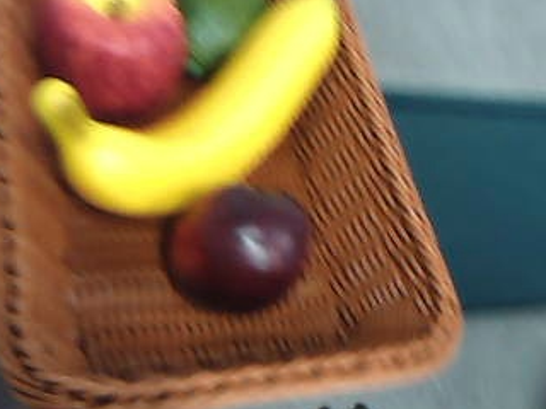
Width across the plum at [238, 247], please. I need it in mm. 64 mm.
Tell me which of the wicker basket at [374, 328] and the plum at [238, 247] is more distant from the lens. The wicker basket.
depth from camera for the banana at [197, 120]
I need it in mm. 375 mm.
